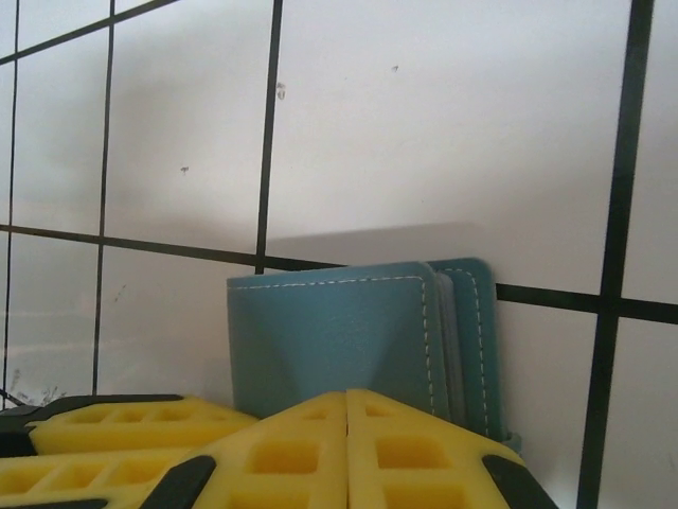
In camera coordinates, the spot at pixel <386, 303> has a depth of 10 cm.
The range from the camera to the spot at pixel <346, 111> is 12 cm.
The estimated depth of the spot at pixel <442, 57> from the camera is 11 cm.
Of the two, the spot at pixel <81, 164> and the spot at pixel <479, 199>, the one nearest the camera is the spot at pixel <479, 199>.
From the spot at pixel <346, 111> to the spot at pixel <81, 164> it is 15 cm.
